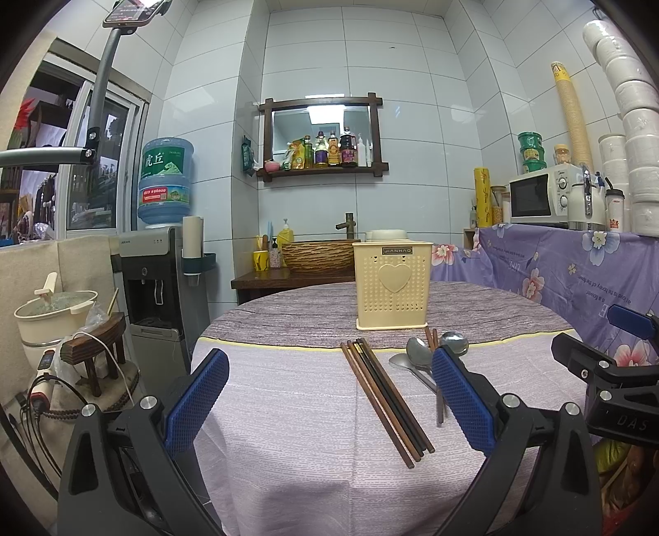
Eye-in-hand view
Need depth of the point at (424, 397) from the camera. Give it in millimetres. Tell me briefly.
About 239 millimetres from the camera.
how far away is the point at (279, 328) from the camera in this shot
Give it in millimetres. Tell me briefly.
470 millimetres.
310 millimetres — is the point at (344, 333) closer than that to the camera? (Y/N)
N
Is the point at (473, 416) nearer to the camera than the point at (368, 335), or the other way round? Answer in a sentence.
The nearer one is the point at (473, 416).
